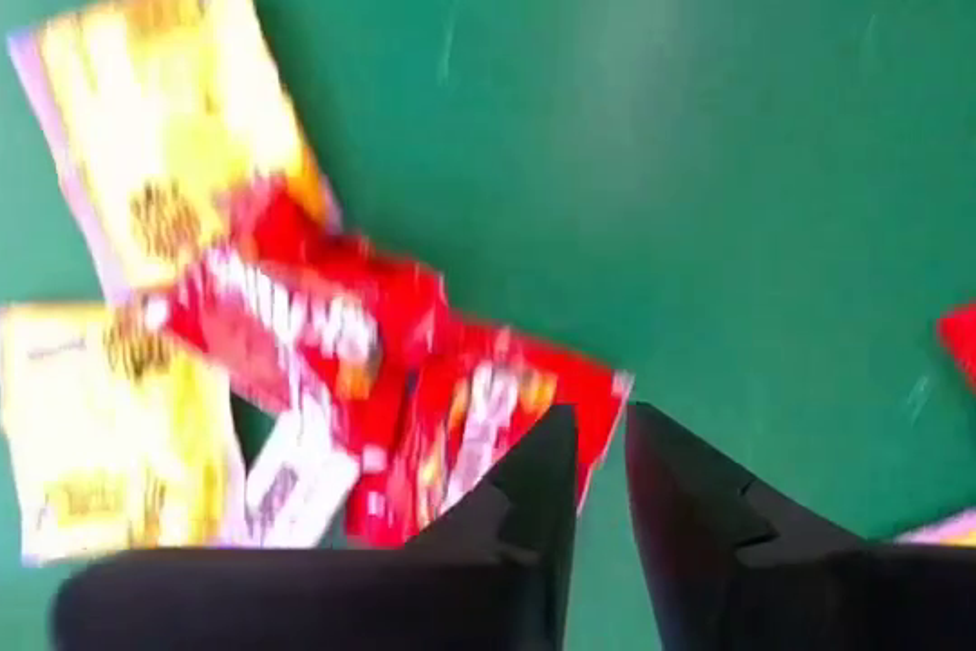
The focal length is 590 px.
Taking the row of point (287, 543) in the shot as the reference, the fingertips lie above it.
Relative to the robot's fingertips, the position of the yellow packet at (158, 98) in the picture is higher.
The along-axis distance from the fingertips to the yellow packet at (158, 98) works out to 95 mm.
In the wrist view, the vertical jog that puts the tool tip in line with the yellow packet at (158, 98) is 62 mm up.
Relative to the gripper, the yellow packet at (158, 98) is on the left.
